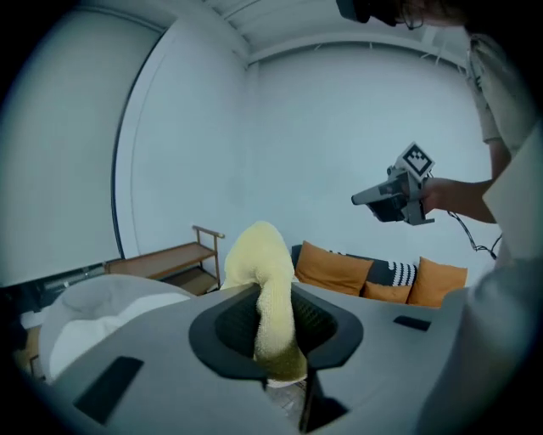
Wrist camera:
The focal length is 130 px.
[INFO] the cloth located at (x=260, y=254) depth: 4.3 inches
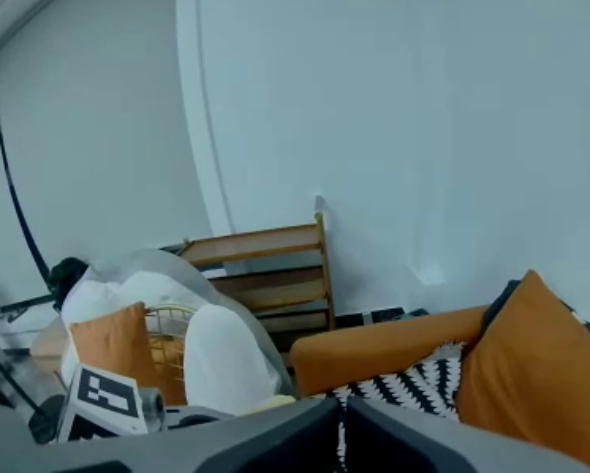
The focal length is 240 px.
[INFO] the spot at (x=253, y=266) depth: 52.6 inches
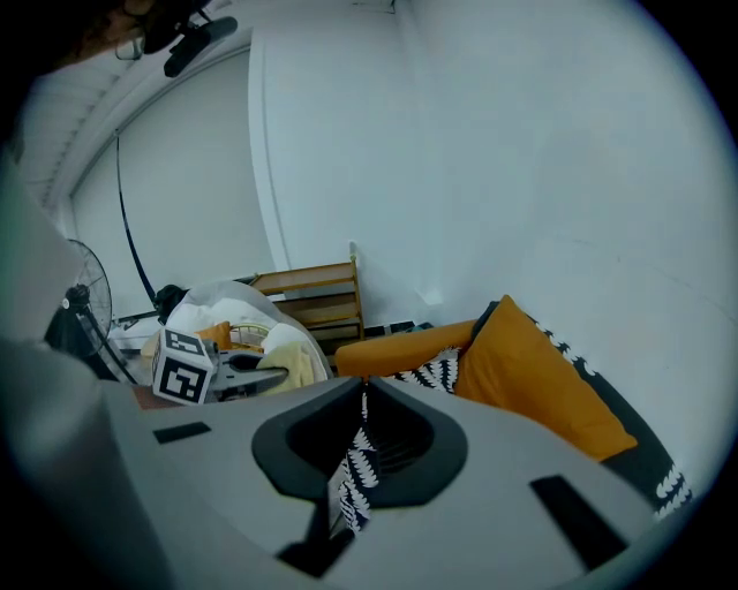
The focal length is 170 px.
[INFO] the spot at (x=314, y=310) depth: 43.8 inches
